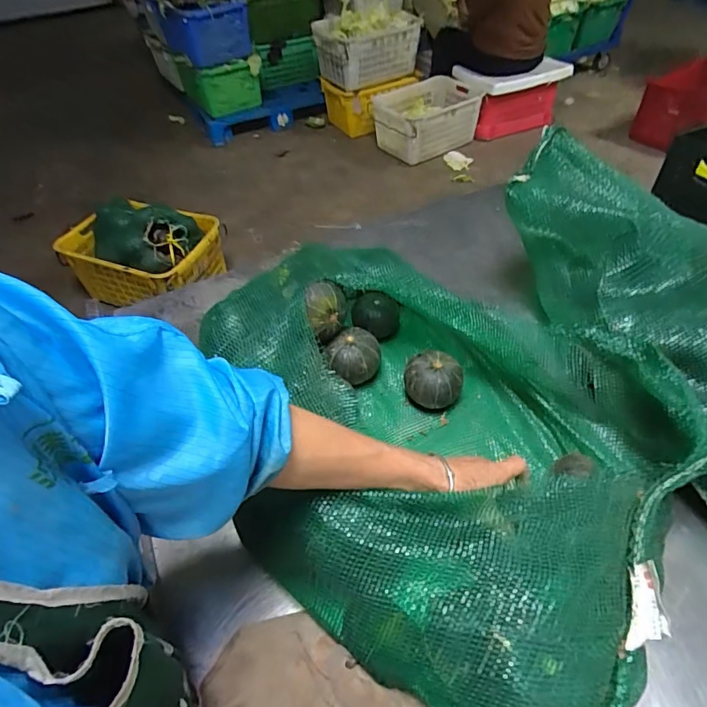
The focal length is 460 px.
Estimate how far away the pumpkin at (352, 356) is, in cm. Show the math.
Edges: (335, 337), (375, 377)
Real size ≈ 8.7 cm
Size in pixels = √((375 - 335)² + (377 - 337)²) = 57 px
Depth = focal length × real size / size in pixels = 460 × 8.7 / 57 = 70.2 cm
